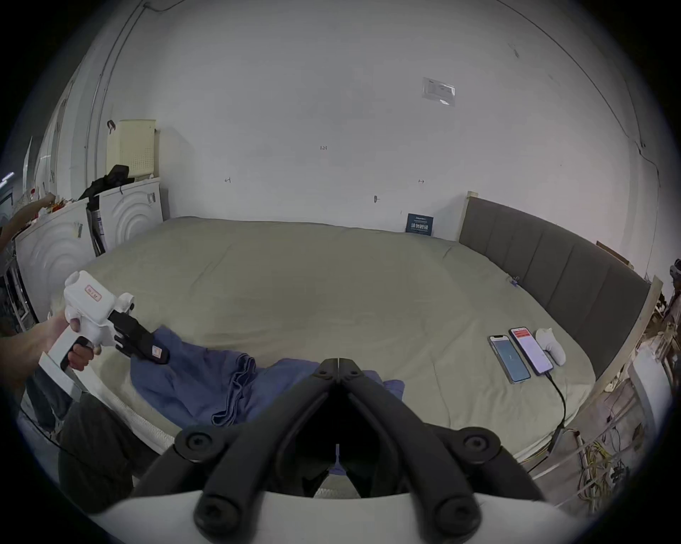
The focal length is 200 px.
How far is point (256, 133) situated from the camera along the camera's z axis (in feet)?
3.221

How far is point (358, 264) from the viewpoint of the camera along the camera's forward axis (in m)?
0.681

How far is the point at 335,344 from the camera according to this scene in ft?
1.198

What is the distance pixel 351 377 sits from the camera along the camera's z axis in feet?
0.277

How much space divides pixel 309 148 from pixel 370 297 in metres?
0.981

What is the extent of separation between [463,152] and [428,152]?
247 millimetres

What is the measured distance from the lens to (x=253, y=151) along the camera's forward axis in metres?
1.031

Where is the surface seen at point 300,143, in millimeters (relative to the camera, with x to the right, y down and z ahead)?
(-234, -758, 1016)

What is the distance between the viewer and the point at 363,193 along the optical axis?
1140 millimetres

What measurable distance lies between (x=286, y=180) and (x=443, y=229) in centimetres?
105.1

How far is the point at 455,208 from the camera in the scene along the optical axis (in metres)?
1.141

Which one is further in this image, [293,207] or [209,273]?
[293,207]

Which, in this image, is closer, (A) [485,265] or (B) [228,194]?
(A) [485,265]

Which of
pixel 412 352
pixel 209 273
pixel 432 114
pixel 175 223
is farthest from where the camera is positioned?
pixel 175 223

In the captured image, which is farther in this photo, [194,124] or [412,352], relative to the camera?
[194,124]

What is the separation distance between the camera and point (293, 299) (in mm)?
471

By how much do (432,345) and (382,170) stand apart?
40.53 inches

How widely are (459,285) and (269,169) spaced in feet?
3.876

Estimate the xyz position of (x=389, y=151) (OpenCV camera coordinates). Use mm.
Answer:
(285, -705, 1020)

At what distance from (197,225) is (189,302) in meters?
0.816

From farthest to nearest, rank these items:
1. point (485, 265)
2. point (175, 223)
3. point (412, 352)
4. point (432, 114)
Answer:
point (175, 223) > point (432, 114) > point (485, 265) > point (412, 352)

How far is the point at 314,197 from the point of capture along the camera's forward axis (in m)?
1.159

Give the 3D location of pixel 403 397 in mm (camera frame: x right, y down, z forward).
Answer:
(101, 199, 273)
